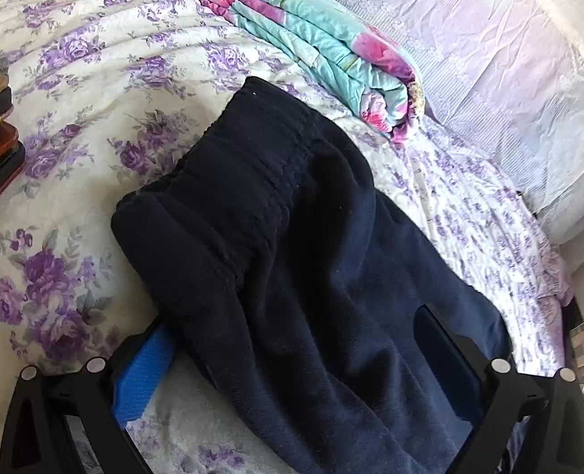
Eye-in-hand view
**does the camera sit more than 7.9 cm from the purple-flowered cover located at (75, 124)**
yep

**Need to know if the gathered waistband located at (250, 151) is further from the camera than the surface at (480, 186).**
nope

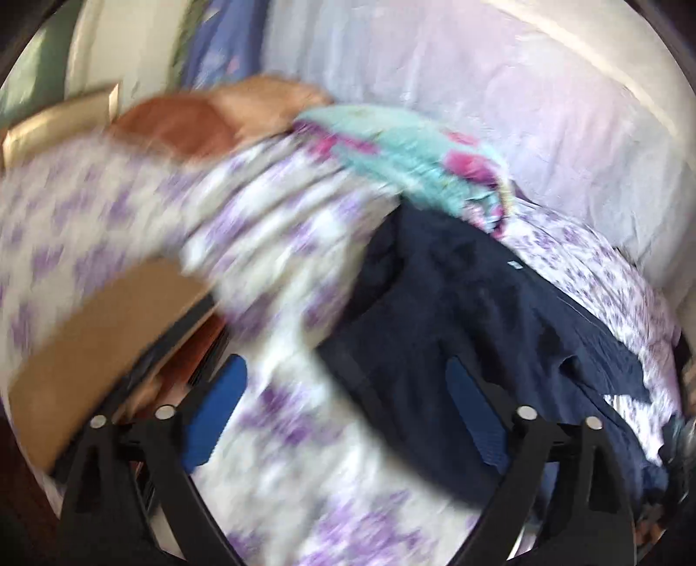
**does the camera sit more than 34 cm from the floral bedspread located at (279, 244)**
nope

**Need to know if the surface at (217, 318) is further from the camera than the surface at (309, 285).**
nope

